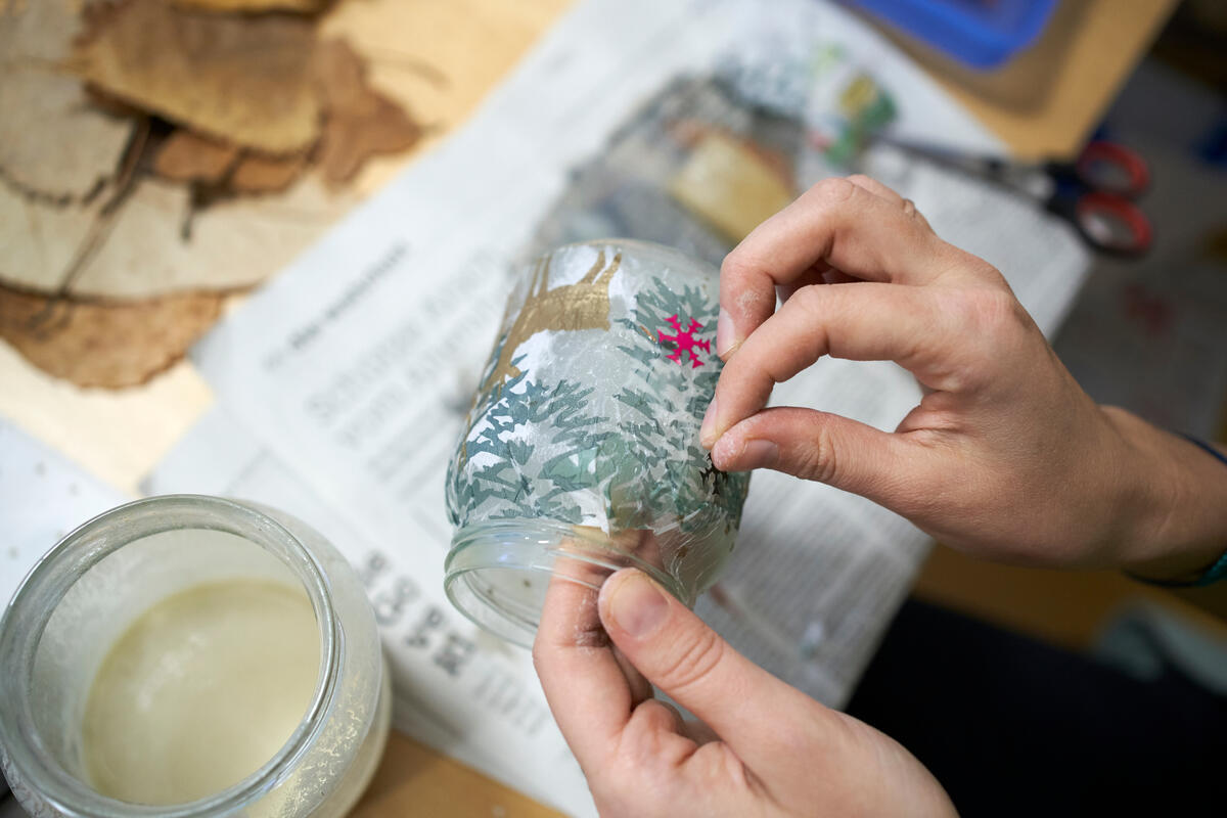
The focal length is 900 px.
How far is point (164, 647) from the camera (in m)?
0.235
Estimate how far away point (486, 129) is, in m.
0.381
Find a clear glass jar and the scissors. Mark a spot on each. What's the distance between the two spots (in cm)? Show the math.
Clear glass jar: at (591, 438), depth ≈ 20.8 cm
Scissors: at (1074, 189), depth ≈ 41.7 cm
Difference across the image ≈ 24.4 cm
Depth difference = 41.7 - 20.8 = 20.9 cm
Straight-line distance = sqrt(difference across the image^2 + depth difference^2) = sqrt(24.4^2 + 20.9^2) = 32.1 cm
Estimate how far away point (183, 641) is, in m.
0.236
